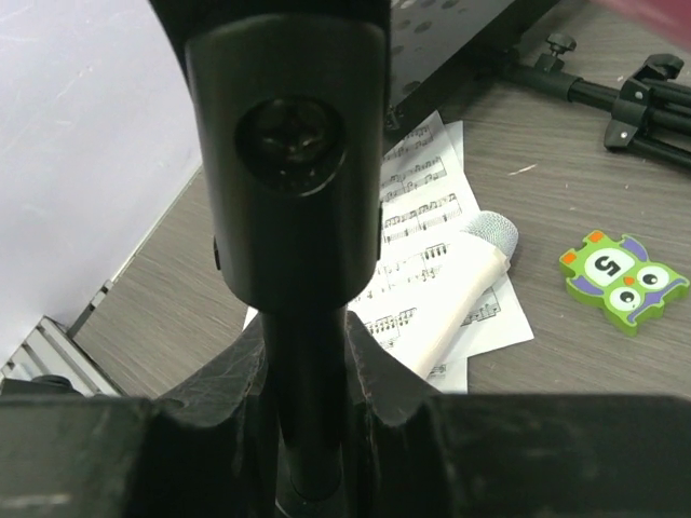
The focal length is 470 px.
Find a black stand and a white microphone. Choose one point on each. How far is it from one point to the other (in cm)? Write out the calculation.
Black stand: pixel (654, 105), depth ~ 34.7 cm
White microphone: pixel (479, 250), depth ~ 34.4 cm
Difference in the image plane ~ 17.3 cm
Depth difference = 34.7 - 34.4 = 0.3 cm
Straight-line distance = sqrt(difference in the image plane**2 + depth difference**2) = sqrt(17.3**2 + 0.3**2) = 17.3 cm
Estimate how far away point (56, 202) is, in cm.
61.3
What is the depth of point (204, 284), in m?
0.53
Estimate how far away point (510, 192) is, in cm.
41.0
